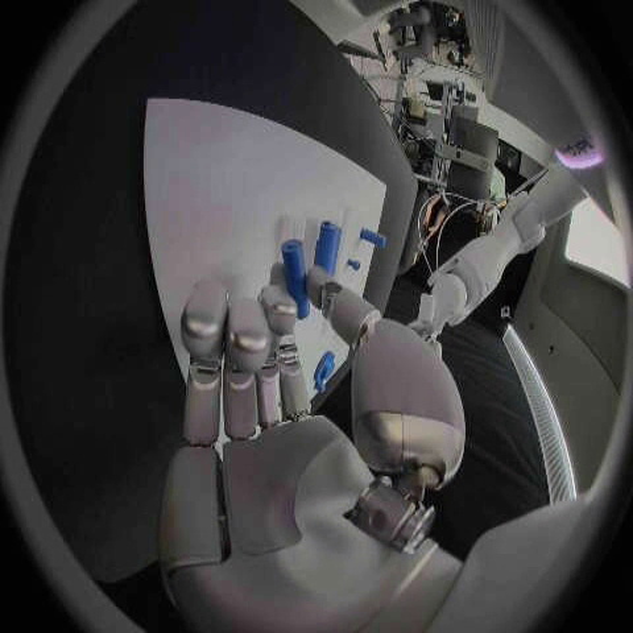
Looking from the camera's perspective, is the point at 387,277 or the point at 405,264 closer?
the point at 387,277

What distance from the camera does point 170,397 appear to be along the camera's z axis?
0.130 meters

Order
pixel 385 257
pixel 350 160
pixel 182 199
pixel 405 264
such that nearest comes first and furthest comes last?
pixel 182 199
pixel 350 160
pixel 385 257
pixel 405 264

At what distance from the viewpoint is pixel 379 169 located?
0.905 feet

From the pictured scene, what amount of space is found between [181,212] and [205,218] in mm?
18

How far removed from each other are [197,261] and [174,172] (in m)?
0.054

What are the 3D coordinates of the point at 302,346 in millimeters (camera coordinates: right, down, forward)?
(-14, 38, 279)

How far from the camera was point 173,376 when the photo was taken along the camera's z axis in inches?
5.00

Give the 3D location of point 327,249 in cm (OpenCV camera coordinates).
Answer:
(1.7, -5.7, 18.6)

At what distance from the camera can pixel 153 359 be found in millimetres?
109

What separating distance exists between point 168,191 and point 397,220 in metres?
0.555

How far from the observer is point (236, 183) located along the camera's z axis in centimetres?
11.3

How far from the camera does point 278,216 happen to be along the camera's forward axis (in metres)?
0.155

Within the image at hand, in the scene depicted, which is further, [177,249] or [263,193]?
[263,193]

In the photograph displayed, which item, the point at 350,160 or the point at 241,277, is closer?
the point at 241,277

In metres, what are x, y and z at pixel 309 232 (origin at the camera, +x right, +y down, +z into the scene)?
(-0.003, -0.076, 0.194)

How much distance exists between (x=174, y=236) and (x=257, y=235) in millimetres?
70

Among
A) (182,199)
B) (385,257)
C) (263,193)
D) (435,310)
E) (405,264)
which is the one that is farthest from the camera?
(405,264)

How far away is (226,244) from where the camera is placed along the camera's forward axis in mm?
126

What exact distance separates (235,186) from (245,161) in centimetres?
1.8

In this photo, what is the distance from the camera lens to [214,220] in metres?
0.111

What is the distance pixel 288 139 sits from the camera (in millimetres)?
127

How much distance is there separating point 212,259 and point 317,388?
0.320 metres
